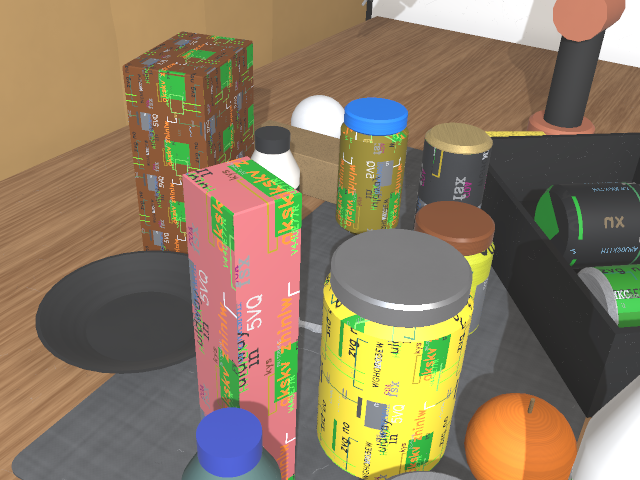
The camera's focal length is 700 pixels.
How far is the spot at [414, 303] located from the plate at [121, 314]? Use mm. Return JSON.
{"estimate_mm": 283}

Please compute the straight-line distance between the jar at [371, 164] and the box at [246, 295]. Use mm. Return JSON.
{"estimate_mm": 327}

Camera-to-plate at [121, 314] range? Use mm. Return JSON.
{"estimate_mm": 551}

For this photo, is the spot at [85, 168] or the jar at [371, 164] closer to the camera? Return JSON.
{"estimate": "jar at [371, 164]"}

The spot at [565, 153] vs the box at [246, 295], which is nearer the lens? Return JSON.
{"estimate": "box at [246, 295]"}

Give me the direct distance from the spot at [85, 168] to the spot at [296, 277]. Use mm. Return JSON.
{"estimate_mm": 512}

